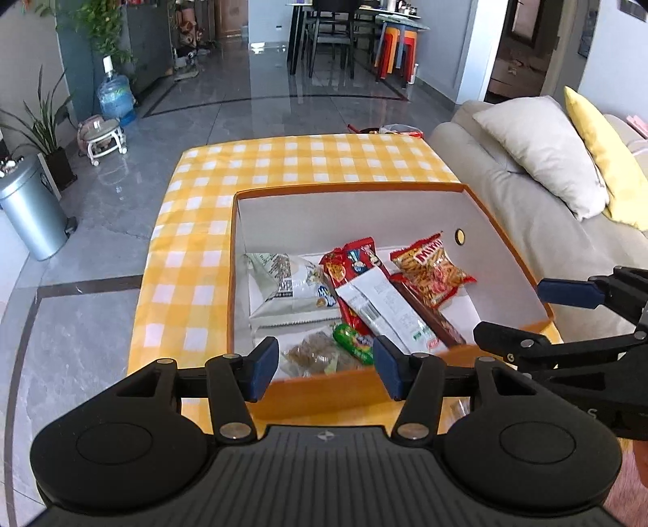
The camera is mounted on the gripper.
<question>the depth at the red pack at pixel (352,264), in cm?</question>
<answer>36.2 cm.</answer>
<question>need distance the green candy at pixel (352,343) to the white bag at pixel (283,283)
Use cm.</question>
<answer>9.2 cm.</answer>
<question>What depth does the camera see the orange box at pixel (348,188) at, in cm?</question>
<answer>33.3 cm.</answer>
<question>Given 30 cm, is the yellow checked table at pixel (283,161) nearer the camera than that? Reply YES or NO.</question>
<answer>NO.</answer>
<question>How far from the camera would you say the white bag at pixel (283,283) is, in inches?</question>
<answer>12.0 in.</answer>
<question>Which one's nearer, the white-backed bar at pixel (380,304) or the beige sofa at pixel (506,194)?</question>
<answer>The white-backed bar.</answer>
